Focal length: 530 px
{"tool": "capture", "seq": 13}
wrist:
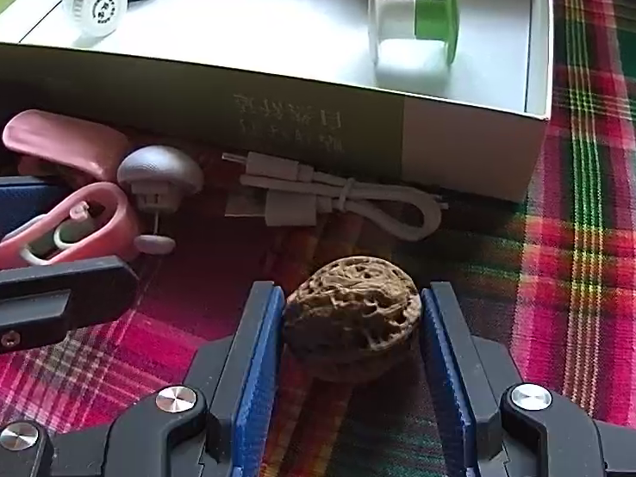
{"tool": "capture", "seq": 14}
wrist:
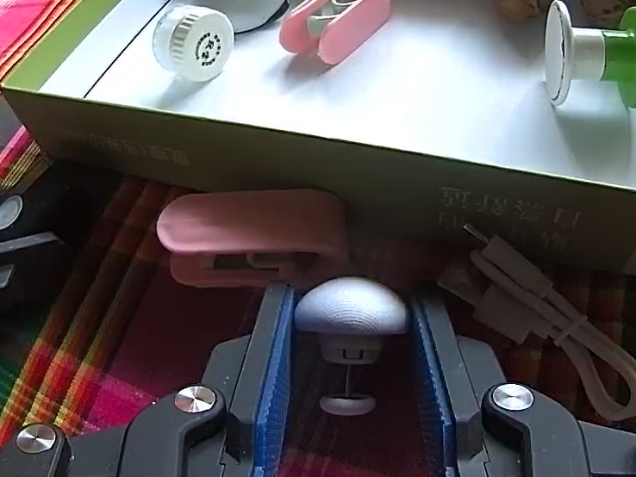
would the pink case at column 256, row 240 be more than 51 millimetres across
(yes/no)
no
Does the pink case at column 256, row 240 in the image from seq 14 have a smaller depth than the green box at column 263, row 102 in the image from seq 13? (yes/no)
yes
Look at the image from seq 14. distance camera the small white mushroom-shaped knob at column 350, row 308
107 millimetres
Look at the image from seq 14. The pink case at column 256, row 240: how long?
46 millimetres
